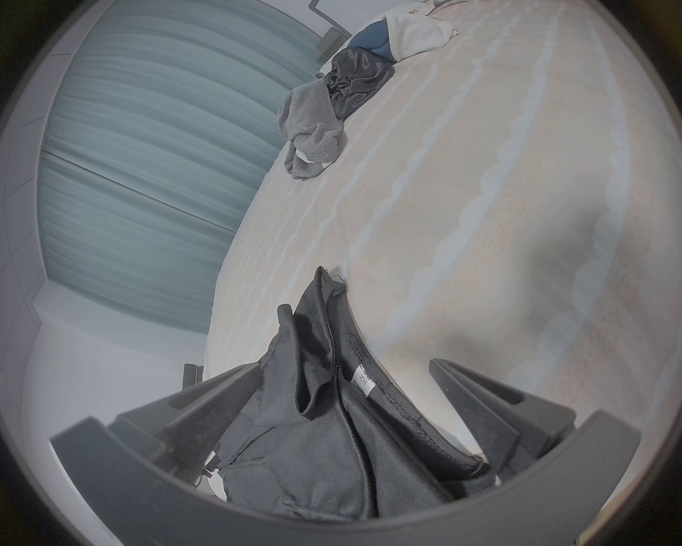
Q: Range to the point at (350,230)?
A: 0.185 m
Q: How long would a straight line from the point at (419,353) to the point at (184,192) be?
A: 1.734 m
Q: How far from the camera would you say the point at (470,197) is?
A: 0.101 m
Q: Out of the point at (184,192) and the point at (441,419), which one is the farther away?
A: The point at (184,192)
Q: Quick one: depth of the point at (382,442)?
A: 0.081 m
